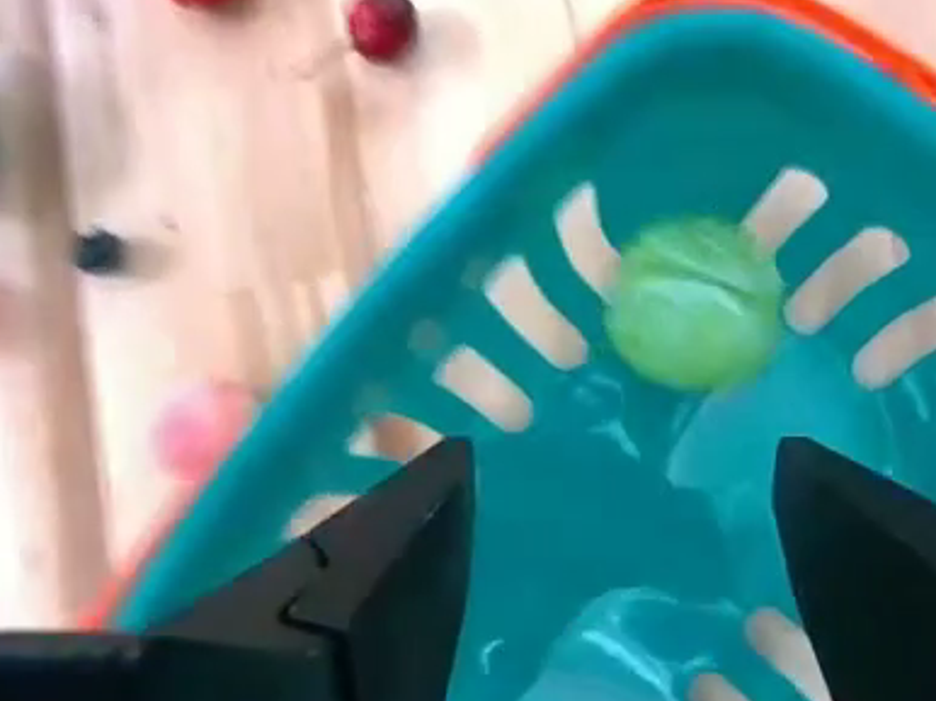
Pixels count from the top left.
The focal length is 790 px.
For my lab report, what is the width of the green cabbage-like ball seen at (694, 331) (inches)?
Roughly 1.9 inches.
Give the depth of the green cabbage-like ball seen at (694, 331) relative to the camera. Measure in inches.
The depth is 8.8 inches.
